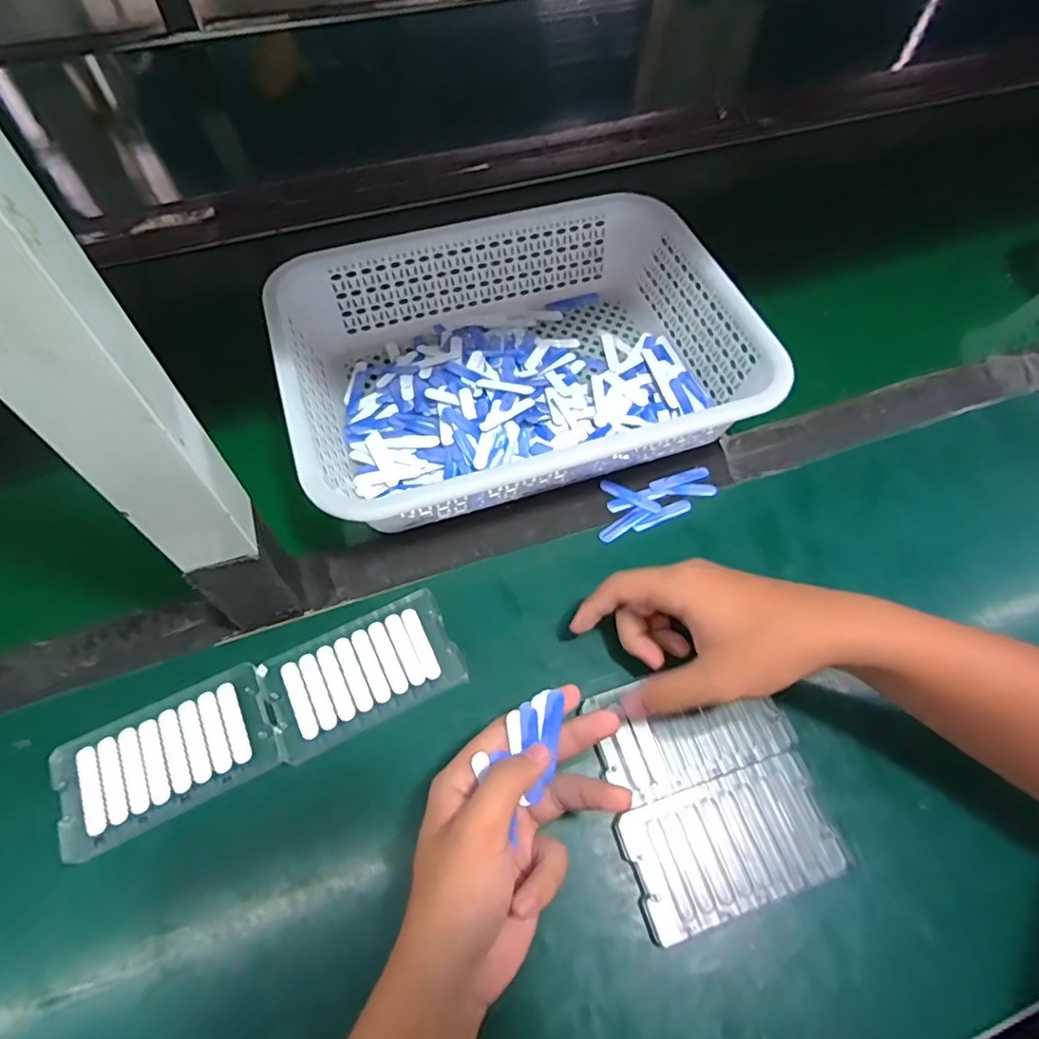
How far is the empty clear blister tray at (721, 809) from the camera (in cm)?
36.4
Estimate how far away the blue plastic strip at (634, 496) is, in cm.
46.8
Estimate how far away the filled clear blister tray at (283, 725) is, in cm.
37.6
